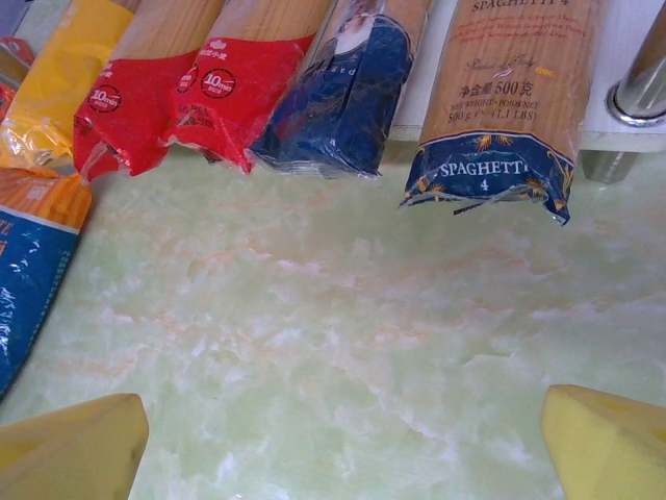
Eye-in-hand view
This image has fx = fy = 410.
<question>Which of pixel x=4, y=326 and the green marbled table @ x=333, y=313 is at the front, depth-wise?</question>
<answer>green marbled table @ x=333, y=313</answer>
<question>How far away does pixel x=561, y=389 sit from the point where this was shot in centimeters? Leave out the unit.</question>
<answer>8.6</answer>
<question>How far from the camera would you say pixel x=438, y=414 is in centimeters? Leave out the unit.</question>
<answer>24.0</answer>
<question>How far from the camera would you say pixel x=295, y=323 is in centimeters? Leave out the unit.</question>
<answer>28.9</answer>
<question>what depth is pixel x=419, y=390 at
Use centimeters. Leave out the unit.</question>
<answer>24.8</answer>
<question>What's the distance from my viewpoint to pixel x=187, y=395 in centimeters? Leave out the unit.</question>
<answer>29.7</answer>
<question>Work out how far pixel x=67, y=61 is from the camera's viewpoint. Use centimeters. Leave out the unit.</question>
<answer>31.1</answer>
